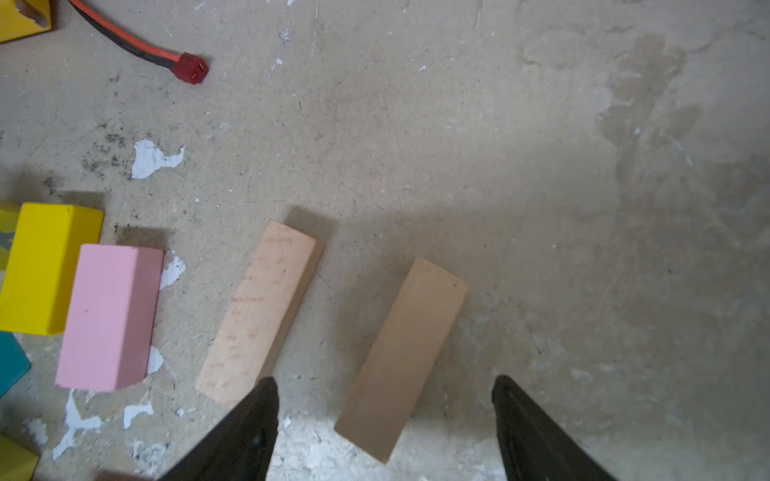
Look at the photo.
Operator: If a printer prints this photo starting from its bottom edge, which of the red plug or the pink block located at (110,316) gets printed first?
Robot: the pink block
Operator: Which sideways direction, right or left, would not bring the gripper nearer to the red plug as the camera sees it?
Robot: right
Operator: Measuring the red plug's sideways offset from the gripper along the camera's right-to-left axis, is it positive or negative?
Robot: positive
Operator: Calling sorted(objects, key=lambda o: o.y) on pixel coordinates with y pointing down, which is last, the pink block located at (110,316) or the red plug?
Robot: the pink block
